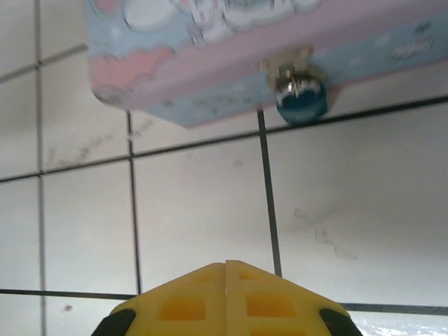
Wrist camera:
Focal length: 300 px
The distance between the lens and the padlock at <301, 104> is 14.6 cm.
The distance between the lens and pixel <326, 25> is 9.8 cm.
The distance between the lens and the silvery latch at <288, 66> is 12.1 cm.
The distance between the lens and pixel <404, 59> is 13.7 cm.
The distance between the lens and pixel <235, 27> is 11.0 cm.
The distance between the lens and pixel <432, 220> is 14.4 cm.
